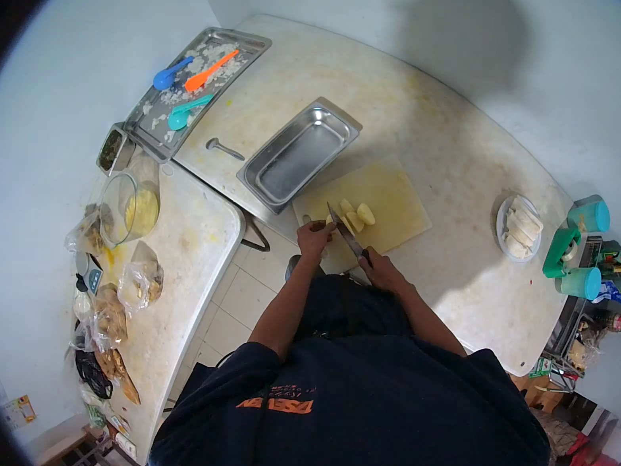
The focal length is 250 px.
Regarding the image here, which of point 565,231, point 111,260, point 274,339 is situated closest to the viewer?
point 274,339

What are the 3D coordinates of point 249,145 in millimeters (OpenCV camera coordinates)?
(-200, -280, 731)

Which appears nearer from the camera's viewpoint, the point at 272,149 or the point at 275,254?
the point at 272,149

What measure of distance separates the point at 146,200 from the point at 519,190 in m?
1.31

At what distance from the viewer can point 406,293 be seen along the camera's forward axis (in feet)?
1.57

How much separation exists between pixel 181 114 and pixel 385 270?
2.886 ft

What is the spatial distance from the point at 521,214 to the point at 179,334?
3.975 ft

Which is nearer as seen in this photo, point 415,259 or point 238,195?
point 415,259

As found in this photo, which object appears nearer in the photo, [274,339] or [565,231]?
[274,339]

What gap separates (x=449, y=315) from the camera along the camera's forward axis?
0.62m

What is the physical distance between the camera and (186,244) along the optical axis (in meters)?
0.72

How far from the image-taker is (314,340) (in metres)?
0.39

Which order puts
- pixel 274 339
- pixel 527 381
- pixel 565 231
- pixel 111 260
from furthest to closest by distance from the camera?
pixel 527 381
pixel 111 260
pixel 565 231
pixel 274 339

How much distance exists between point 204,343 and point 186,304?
96.0 centimetres

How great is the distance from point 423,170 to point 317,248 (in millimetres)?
403

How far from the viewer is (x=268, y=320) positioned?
15.80 inches

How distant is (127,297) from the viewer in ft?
2.11

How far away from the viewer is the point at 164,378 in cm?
69.1

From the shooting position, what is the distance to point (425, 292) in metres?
0.64

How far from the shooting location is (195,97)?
2.500 feet

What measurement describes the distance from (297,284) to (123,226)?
0.75m

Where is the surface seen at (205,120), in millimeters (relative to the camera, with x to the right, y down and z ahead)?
(-389, -407, 762)

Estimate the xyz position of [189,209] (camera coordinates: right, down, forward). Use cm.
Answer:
(-39.4, -7.9, 72.3)
